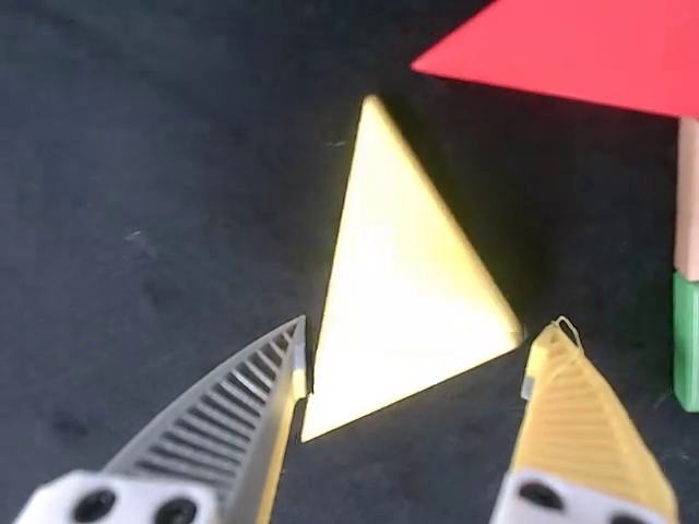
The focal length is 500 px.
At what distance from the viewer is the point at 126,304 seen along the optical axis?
0.544 ft

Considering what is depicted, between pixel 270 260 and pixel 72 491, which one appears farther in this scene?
pixel 270 260

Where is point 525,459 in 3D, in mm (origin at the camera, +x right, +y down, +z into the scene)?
(32, 34, 84)

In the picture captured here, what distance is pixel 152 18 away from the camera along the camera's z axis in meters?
0.131

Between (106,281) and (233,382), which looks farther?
(106,281)

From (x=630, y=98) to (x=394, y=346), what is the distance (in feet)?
0.258

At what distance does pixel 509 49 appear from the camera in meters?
0.103

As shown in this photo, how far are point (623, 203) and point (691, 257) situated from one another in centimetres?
1.9

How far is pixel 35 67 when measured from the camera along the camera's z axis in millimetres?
140

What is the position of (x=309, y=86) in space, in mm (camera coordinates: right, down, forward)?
(-7, -44, 130)

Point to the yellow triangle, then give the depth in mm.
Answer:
(404, 296), 129 mm

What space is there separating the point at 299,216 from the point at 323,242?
10 mm

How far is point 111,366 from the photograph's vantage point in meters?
0.176

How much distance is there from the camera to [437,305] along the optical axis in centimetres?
12.8

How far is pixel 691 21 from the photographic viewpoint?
9.2cm

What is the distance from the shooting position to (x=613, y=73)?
10.0cm

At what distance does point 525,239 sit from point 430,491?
0.305ft

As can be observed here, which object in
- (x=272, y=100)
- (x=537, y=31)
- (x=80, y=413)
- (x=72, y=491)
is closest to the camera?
(x=72, y=491)
